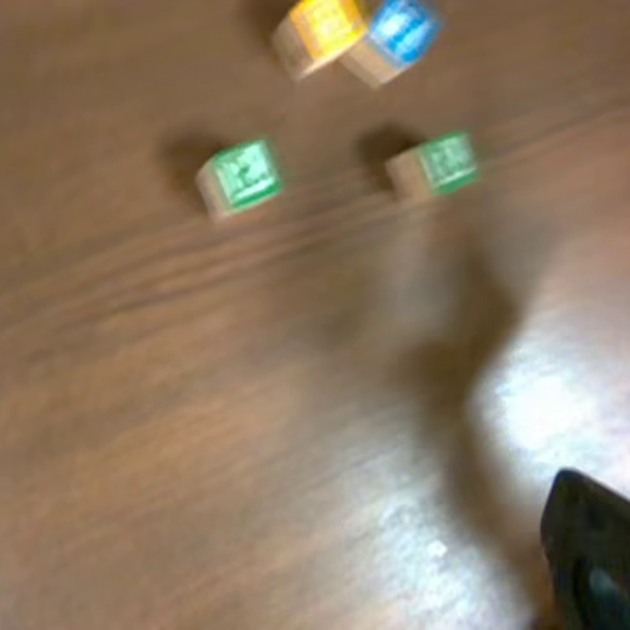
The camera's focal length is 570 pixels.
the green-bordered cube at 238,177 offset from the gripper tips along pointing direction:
22.9cm
